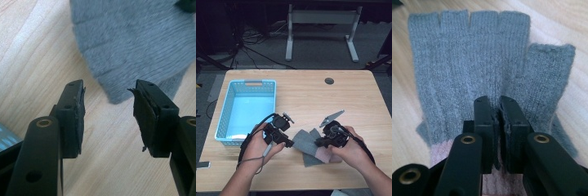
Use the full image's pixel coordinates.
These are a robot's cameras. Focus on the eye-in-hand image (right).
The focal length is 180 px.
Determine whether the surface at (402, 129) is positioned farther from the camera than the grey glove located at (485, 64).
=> Yep
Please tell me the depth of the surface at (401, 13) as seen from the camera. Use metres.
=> About 0.205 metres
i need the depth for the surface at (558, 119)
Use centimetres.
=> About 15.6 centimetres
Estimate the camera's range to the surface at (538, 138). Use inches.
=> About 2.8 inches
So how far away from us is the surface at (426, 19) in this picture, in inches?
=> About 4.5 inches
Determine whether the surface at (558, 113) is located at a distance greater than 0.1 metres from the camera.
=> Yep
